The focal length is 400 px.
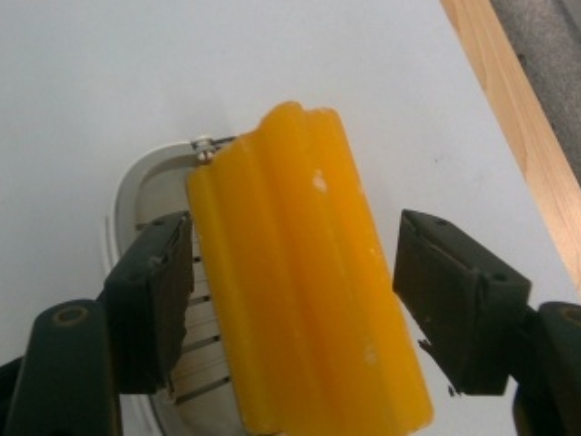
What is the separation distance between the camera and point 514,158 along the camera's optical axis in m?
0.254

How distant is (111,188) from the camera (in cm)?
18.9

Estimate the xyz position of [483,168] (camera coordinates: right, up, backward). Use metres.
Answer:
(0.116, 0.030, -0.247)

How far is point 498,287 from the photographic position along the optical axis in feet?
0.238

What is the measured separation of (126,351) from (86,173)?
144 mm

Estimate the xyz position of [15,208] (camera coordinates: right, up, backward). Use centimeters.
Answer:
(-13.1, 0.5, -17.6)

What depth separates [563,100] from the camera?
111.7 centimetres

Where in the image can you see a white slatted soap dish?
(138, 191)

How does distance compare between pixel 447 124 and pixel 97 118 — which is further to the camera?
pixel 447 124

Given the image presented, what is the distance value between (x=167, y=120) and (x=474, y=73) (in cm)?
21.3

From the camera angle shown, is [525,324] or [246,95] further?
[246,95]

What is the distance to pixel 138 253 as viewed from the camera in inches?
3.10

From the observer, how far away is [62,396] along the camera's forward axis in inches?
1.90

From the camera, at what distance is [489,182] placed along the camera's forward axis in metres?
0.246

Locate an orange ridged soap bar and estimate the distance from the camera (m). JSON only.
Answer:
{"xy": [307, 273], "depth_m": 0.125}

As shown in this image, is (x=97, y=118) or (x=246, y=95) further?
(x=246, y=95)

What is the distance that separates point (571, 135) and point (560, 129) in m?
0.034

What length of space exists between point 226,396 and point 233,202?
82 mm

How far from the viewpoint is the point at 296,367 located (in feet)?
0.405
